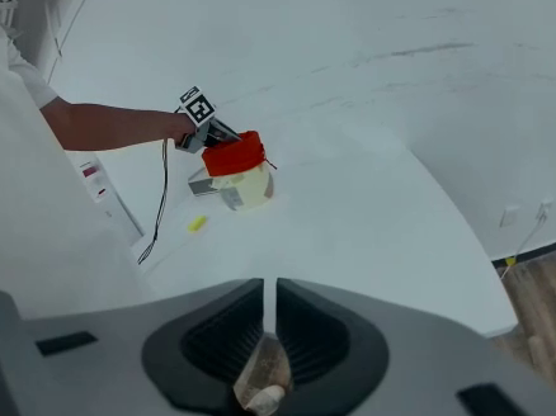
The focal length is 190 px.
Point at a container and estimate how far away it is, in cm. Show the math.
Pixel: (236, 166)
Endpoints: (212, 182), (265, 163)
Size in pixels = √((265 − 212)² + (182 − 163)²) = 56 px
True size ≈ 15.9 cm
Distance = focal length × true size / size in pixels = 190 × 15.9 / 56 = 53.9 cm
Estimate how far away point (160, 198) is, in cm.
112.5
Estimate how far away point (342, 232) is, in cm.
35.1
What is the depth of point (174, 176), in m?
0.981
